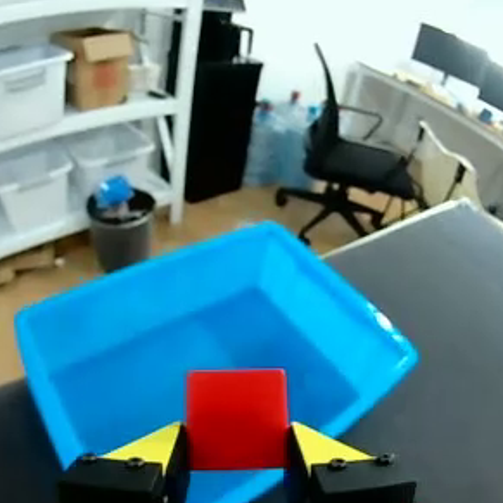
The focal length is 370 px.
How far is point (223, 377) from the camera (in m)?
0.120
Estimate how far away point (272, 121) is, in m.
1.726
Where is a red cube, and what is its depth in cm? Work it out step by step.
Location: (235, 417)
Edges: (185, 419), (287, 419)
Size in pixels = 287 - 185 = 102 px
Actual size ~ 3.5 cm
Distance from the camera = focal length * actual size / size in pixels = 370 * 3.5 / 102 = 12.7 cm
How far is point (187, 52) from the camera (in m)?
1.065
